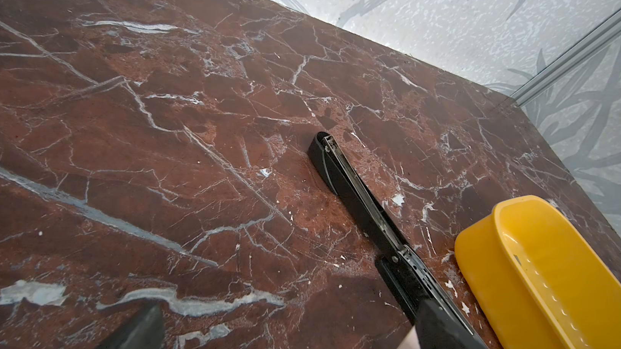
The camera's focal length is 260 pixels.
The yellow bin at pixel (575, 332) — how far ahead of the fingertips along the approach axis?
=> ~13.4 cm.
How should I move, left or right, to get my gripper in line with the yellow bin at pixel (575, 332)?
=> Right.
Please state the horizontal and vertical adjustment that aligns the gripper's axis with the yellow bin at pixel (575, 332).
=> Right: 35.8 cm, then down: 22.2 cm.
